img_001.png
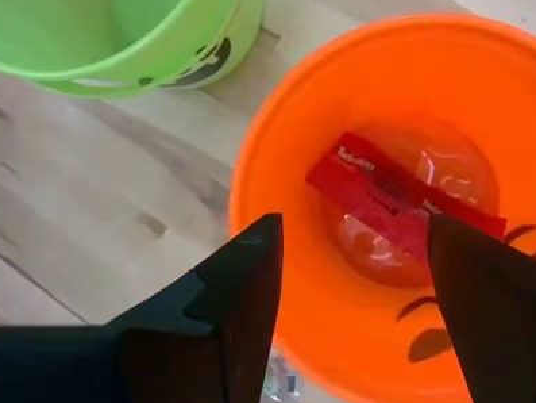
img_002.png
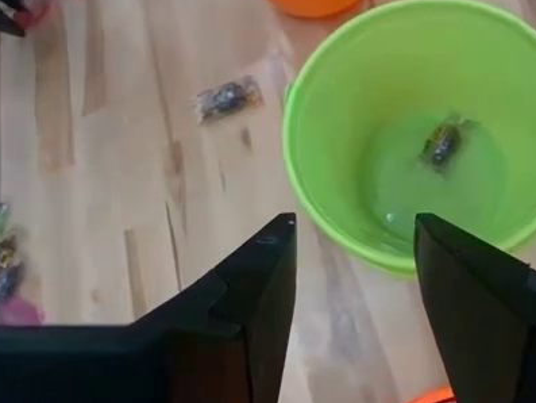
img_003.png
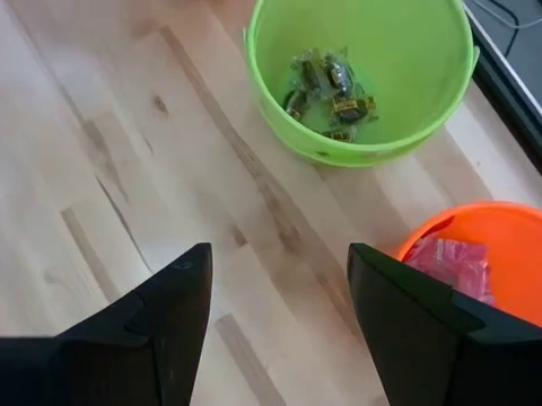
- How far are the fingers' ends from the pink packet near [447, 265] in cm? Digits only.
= 24.4
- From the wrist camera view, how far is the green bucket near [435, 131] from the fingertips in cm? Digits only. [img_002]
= 23.1
